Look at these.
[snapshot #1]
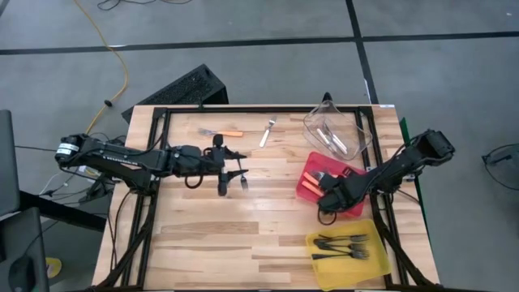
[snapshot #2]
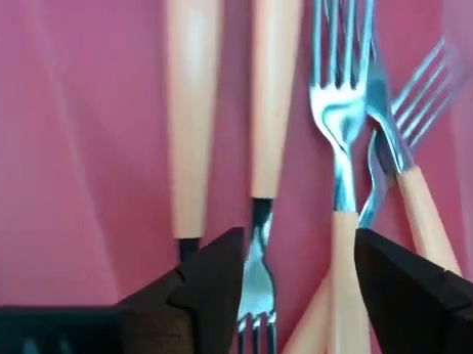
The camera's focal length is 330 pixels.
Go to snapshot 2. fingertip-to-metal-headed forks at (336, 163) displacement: 1.7 centimetres right, 1.6 centimetres up, 3.8 centimetres forward
